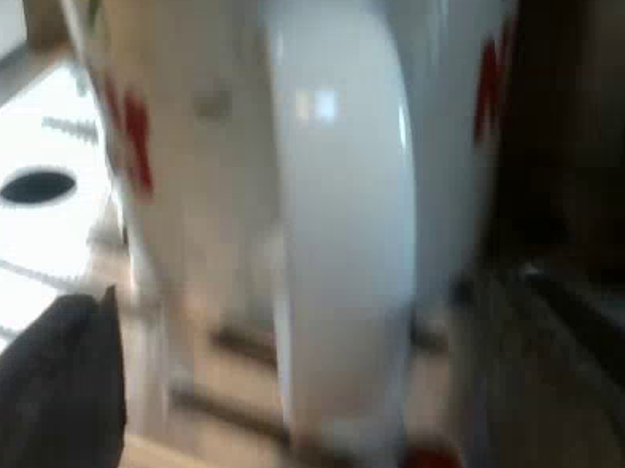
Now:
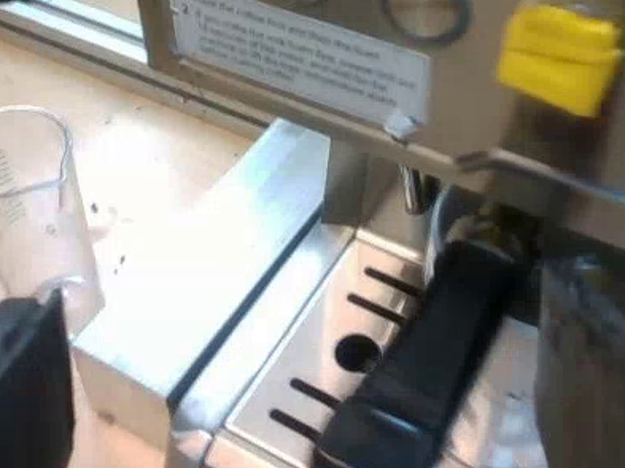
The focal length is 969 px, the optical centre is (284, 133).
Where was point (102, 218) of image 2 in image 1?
out of view
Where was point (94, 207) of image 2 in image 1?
out of view
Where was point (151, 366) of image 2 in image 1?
out of view
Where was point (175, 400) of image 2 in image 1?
out of view
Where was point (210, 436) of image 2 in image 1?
out of view
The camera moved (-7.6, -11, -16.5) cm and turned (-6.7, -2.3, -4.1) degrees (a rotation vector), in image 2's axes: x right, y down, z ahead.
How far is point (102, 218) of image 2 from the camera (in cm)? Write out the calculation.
Same point in image 1: out of view, so can't triangulate
Depth by eye ≈ 53.6 cm
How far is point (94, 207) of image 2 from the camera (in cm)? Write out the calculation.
Same point in image 1: out of view, so can't triangulate
Depth by eye ≈ 54.2 cm
